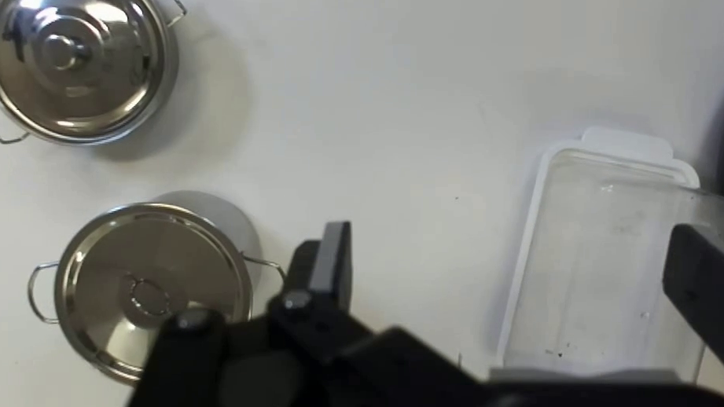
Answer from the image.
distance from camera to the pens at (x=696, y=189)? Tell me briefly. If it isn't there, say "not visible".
not visible
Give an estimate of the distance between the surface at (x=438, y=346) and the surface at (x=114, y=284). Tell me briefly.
Around 19.9 cm, point to point.
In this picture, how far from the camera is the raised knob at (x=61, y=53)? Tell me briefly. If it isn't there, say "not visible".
Around 29.9 cm.
